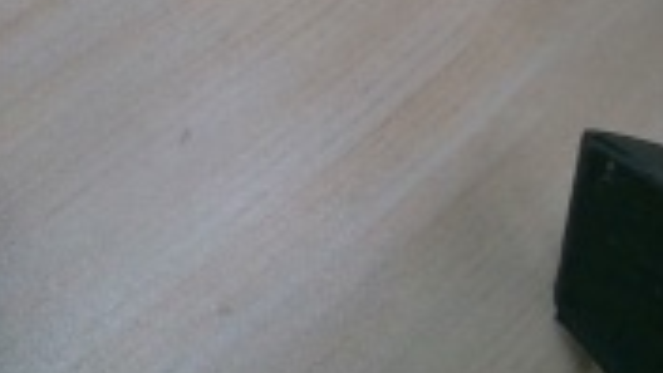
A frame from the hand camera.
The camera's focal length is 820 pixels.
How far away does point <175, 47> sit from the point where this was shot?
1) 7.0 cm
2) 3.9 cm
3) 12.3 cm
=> 3
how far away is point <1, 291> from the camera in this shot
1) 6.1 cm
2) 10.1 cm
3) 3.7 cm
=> 2
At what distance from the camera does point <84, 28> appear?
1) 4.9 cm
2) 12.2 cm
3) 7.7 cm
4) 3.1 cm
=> 2
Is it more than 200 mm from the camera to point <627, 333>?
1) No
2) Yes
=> 1
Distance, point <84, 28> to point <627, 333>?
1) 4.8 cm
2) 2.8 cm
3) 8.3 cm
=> 3
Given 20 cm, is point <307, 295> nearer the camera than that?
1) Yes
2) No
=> 1
